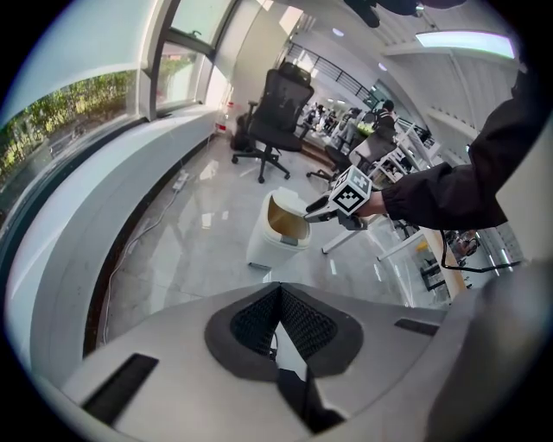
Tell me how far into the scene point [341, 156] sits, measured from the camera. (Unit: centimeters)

143.5

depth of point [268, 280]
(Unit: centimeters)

71.3

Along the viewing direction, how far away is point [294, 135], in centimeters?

121.6

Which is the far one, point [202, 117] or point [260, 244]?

point [202, 117]

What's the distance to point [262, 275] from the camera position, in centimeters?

71.9

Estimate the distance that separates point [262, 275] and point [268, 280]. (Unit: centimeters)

4.7

